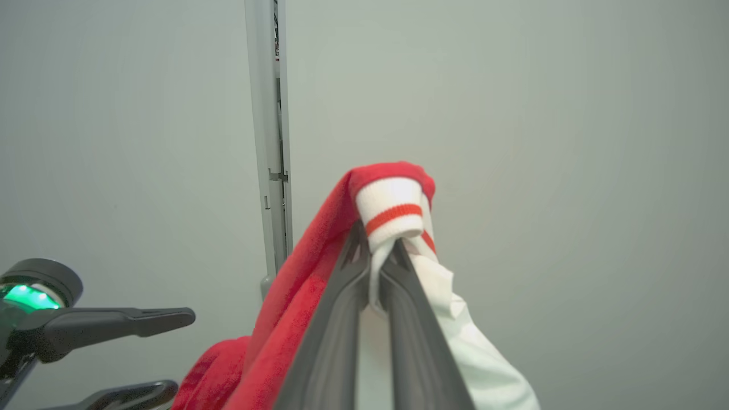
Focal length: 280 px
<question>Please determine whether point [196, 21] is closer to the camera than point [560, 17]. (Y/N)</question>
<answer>N</answer>
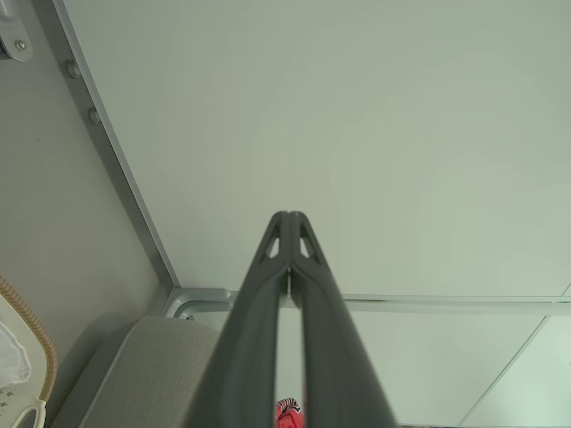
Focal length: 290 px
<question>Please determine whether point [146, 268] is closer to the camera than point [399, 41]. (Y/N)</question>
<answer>N</answer>
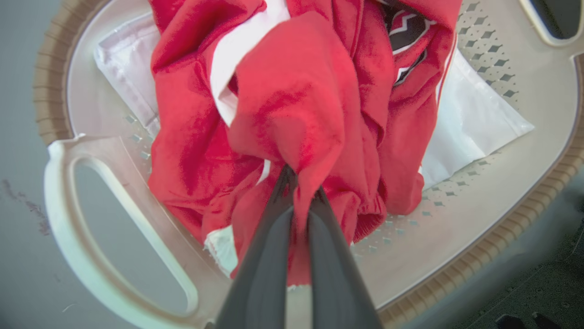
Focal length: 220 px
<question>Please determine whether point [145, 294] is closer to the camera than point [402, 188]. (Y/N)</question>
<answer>Y</answer>
